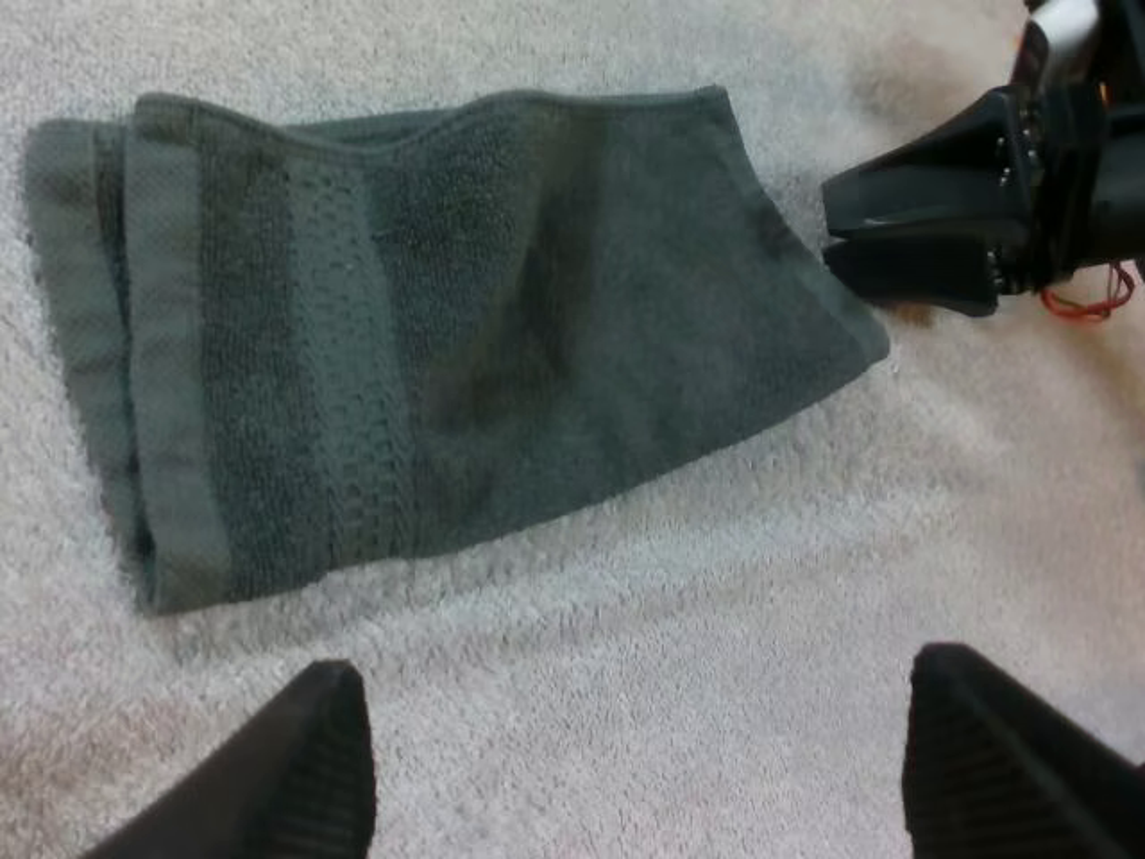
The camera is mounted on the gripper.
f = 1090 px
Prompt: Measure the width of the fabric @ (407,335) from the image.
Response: 0.138 metres.

